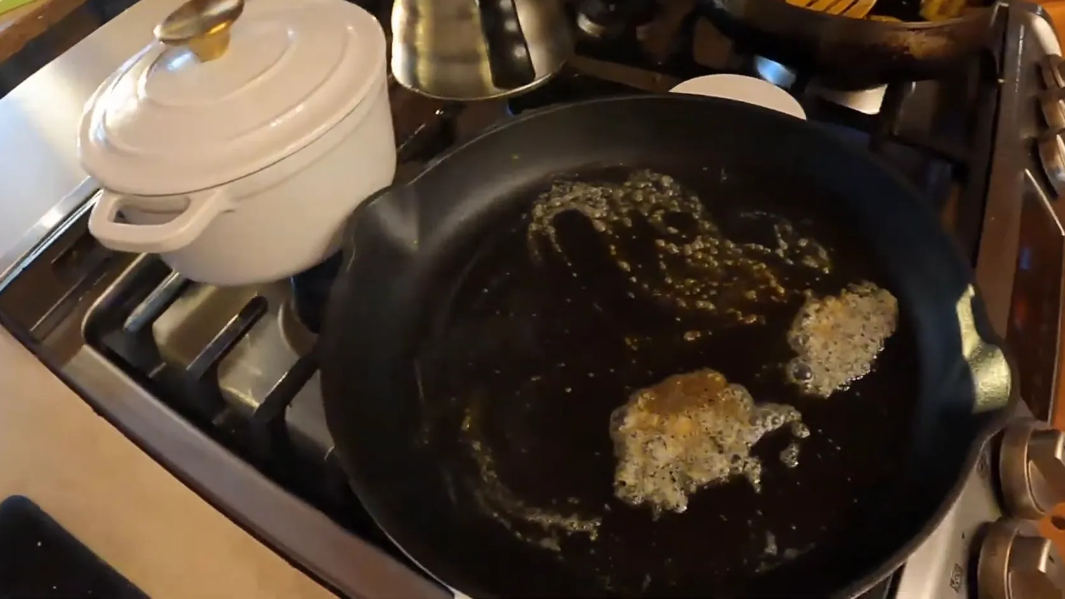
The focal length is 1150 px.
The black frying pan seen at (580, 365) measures 38.2 cm across.
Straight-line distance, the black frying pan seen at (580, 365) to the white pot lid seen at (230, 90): 24.2 cm.
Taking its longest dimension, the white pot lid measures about 17.3 cm.
